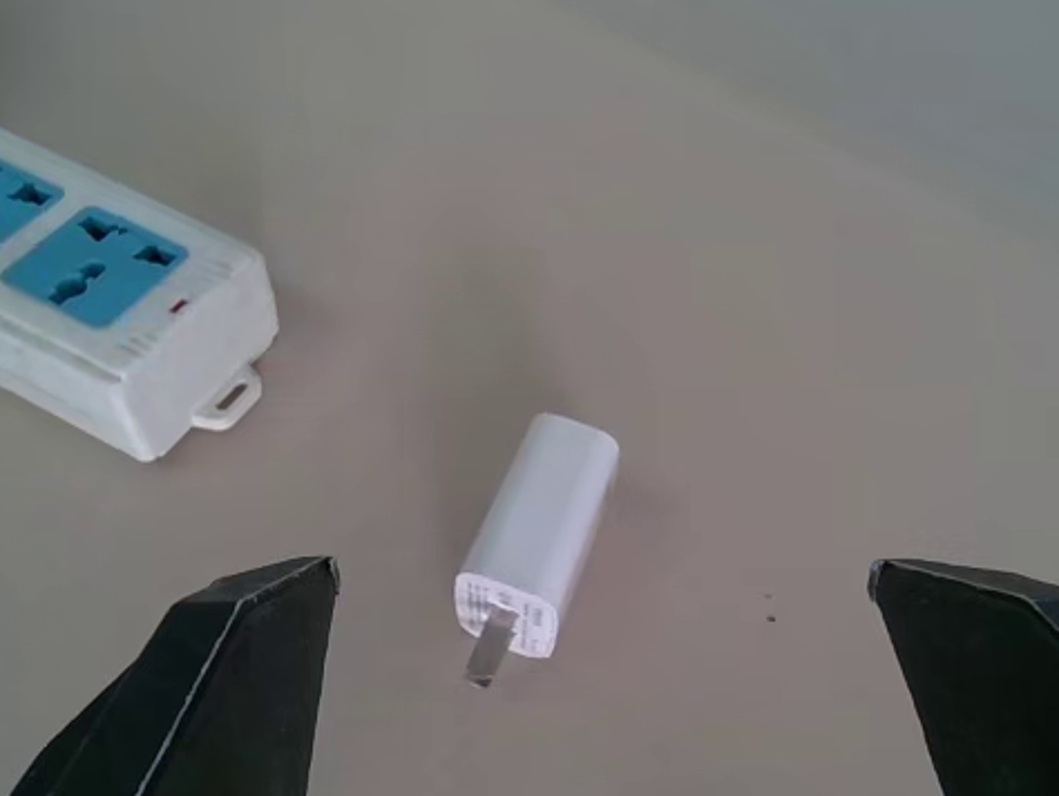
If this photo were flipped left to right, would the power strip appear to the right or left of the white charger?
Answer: Right.
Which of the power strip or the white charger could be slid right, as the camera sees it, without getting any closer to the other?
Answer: The white charger.
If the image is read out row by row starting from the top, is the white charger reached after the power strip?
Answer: Yes.
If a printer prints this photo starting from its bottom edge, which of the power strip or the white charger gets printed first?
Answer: The white charger.
